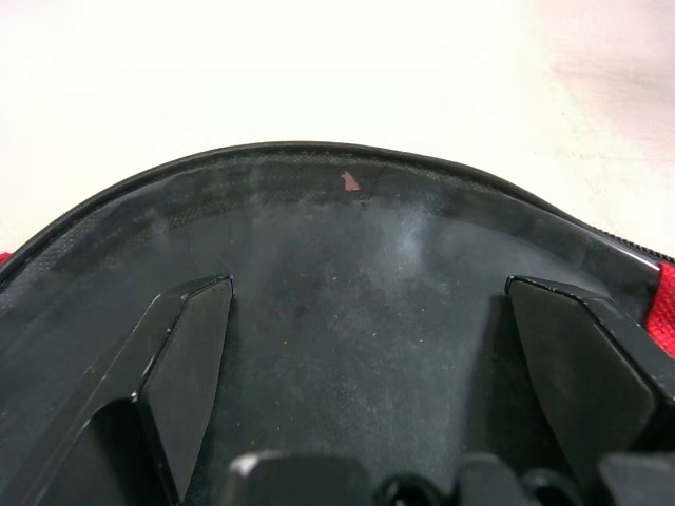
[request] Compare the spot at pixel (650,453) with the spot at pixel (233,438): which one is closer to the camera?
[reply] That's the spot at pixel (650,453).
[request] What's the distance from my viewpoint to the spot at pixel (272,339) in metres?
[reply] Close to 0.102 m.
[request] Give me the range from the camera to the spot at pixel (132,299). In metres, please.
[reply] Somewhere near 0.106 m.
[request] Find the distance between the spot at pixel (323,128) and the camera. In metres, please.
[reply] Maybe 0.155 m.
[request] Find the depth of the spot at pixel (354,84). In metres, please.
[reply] 0.170 m, roughly.
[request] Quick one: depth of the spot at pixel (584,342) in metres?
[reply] About 0.072 m from the camera.
